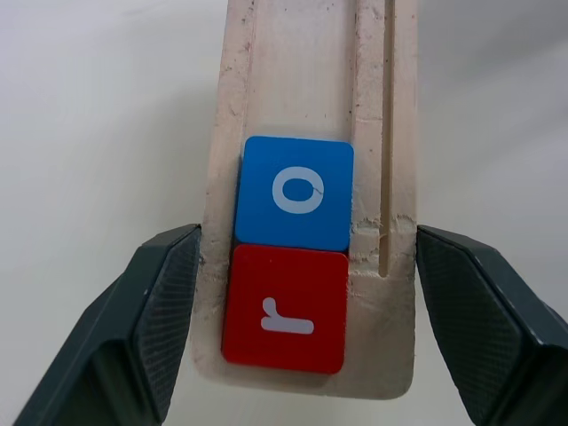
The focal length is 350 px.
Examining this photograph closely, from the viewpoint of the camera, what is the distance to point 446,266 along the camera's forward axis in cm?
8.3

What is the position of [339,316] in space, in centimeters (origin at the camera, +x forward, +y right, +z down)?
(8.8, 1.4, 2.6)

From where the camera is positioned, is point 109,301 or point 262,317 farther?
point 262,317

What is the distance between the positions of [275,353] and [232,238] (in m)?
0.033

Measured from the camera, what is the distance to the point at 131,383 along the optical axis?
6.2 cm

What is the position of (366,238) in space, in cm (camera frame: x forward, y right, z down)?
(9.7, 2.3, 0.7)

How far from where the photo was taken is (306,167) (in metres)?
0.100

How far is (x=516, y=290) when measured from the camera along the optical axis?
0.064m

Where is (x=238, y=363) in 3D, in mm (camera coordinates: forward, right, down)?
(88, -12, 38)

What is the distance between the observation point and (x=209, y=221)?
0.334ft

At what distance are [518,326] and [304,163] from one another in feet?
0.207

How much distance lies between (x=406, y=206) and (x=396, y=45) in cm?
5.3

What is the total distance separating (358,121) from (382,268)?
44 mm

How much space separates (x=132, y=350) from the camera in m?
0.058

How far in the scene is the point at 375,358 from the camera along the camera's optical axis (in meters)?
0.091

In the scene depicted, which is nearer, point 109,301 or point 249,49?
point 109,301

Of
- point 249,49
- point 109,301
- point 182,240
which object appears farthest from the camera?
point 249,49

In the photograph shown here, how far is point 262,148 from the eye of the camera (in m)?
0.104

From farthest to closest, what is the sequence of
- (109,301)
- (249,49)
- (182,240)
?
(249,49)
(182,240)
(109,301)

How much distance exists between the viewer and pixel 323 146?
0.329 feet

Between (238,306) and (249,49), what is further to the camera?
(249,49)
